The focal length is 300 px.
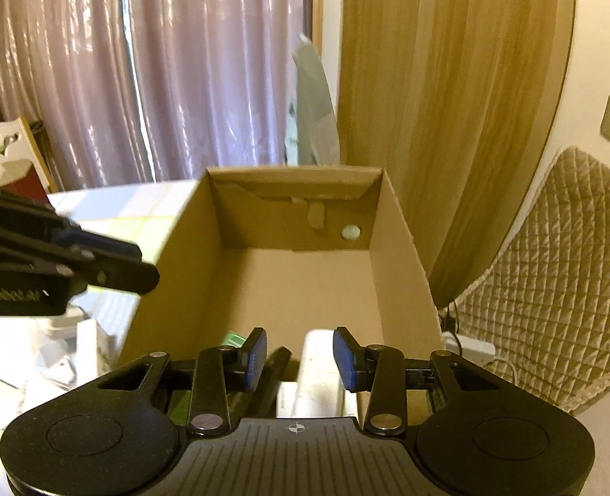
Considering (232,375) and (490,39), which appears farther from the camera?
(490,39)

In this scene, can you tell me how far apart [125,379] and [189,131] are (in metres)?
1.484

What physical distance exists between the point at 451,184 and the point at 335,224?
370 mm

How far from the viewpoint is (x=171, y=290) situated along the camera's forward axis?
0.253 metres

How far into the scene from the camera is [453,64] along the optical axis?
428 millimetres

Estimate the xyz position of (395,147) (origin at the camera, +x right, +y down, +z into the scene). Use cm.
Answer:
(17.5, -19.5, 55.2)

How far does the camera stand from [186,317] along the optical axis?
285 mm

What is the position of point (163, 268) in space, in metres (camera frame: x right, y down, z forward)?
(-0.119, 0.016, 0.237)

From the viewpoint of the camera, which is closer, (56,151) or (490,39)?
(490,39)

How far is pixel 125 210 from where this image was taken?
498 mm

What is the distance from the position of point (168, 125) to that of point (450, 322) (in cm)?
142.4

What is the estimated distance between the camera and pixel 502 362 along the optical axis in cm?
56.2

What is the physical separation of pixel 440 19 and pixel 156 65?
1.237m

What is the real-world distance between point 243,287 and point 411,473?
34.9 cm

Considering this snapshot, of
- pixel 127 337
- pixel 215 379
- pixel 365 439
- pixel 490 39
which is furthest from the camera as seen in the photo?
pixel 490 39

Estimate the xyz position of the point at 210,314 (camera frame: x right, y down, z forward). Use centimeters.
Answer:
(-11.1, 7.8, 34.2)

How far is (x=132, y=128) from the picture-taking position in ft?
4.130

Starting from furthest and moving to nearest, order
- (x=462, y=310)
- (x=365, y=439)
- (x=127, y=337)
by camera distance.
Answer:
(x=462, y=310), (x=127, y=337), (x=365, y=439)

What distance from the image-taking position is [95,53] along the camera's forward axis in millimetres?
956

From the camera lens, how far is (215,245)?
387mm

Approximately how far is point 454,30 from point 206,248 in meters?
0.537

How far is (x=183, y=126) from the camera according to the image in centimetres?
130.7

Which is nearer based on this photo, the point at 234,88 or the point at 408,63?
the point at 408,63
